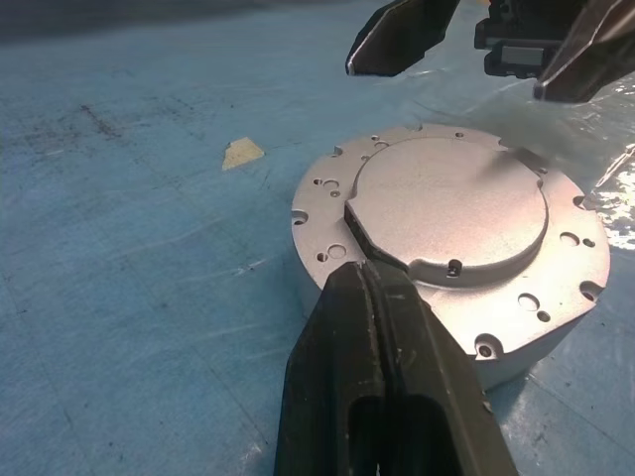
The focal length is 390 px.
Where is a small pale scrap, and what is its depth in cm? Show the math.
Pixel: (240, 152)
Endpoints: (223, 158), (257, 145)
Apparent span = √((257 - 223)² + (158 - 145)²) = 36 px
Physical span ≈ 2.2 cm
Depth = focal length · physical span / apparent span = 390 · 2.2 / 36 = 23.8 cm
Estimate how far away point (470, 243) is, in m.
0.106
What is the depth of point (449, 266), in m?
0.104
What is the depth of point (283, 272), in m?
0.153
